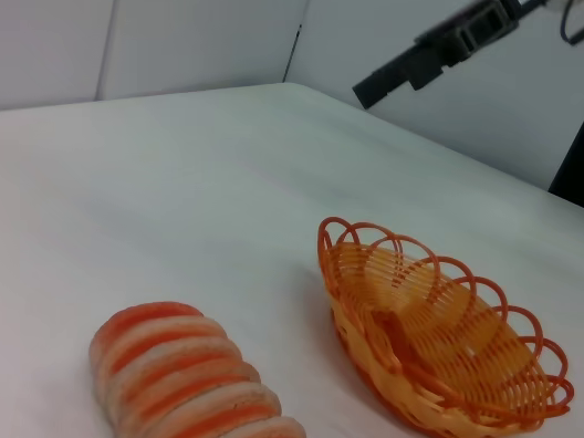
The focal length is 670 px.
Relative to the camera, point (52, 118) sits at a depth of 0.54 m.
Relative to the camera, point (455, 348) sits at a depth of 0.40 m.
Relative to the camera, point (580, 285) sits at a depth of 0.58 m.
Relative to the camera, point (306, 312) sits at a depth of 0.40 m.
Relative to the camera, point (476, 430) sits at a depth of 0.31 m.
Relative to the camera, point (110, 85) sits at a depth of 0.62 m.
